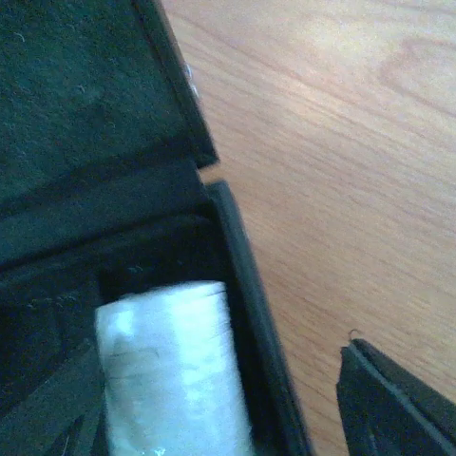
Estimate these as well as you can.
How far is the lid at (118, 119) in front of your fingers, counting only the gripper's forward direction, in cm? 3.6 centimetres
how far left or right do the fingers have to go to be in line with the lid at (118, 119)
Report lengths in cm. left by 2.9 centimetres
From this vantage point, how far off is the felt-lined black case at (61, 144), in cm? 11.0 centimetres
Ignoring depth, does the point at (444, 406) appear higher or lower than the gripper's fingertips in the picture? lower
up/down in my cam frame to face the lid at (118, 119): up
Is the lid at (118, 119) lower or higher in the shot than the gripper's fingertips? higher
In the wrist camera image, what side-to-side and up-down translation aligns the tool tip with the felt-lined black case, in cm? left by 4.8 centimetres / up by 4.6 centimetres
